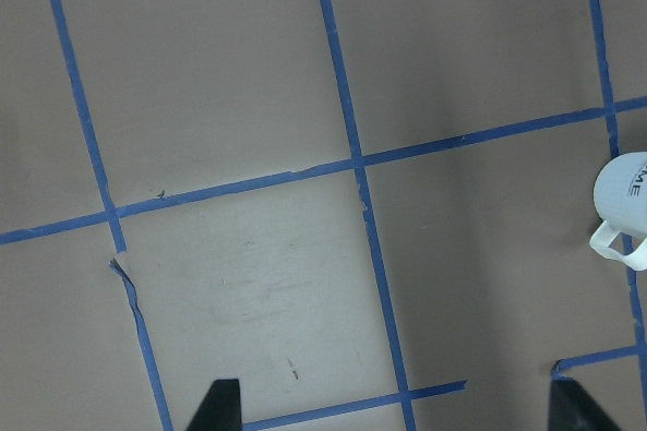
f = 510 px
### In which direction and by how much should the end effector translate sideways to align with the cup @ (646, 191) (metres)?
0.214 m to the right, approximately.

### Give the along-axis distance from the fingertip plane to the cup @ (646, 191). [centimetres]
24.1 cm in the pointing direction.

